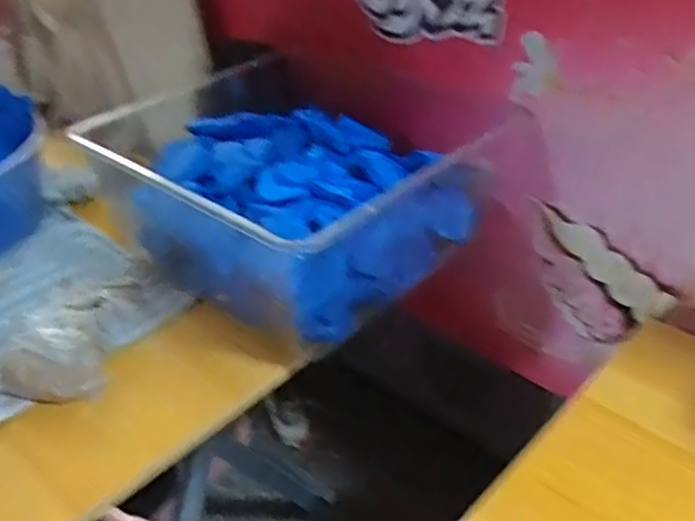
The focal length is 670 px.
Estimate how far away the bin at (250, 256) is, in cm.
63.7
